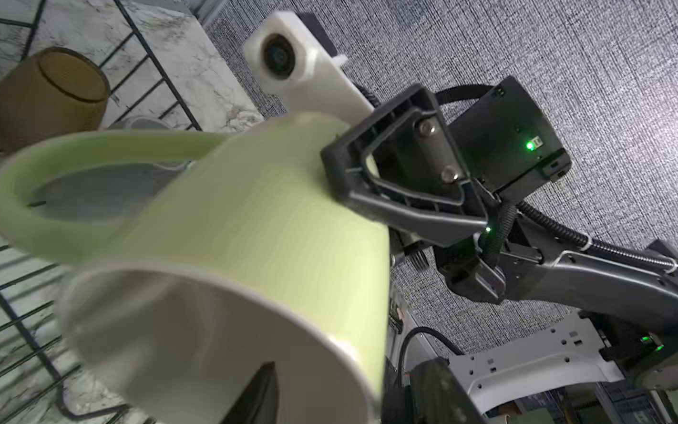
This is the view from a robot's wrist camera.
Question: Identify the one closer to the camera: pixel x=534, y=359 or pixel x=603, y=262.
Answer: pixel x=603, y=262

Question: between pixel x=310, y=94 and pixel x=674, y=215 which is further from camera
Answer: pixel x=674, y=215

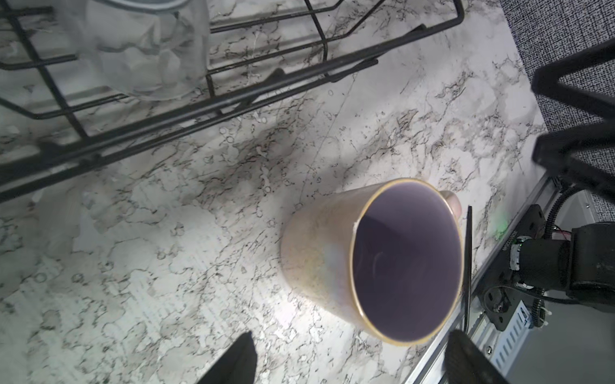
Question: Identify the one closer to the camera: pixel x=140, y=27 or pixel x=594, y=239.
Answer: pixel x=140, y=27

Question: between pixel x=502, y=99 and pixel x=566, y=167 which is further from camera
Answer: pixel x=502, y=99

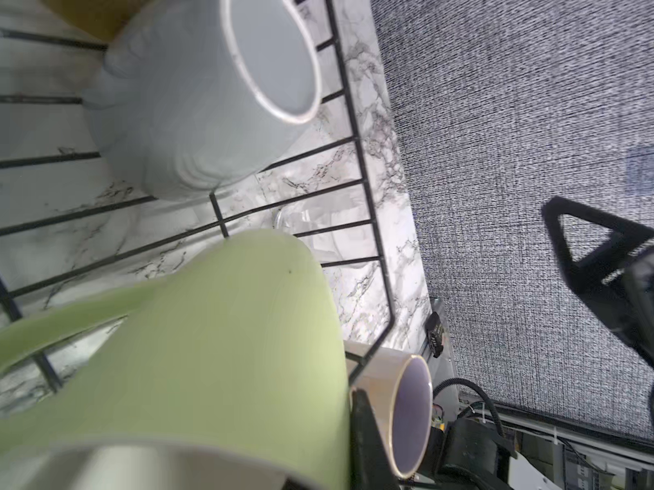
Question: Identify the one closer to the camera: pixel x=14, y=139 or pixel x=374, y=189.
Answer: pixel x=14, y=139

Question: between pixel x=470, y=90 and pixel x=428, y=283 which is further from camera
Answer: pixel x=428, y=283

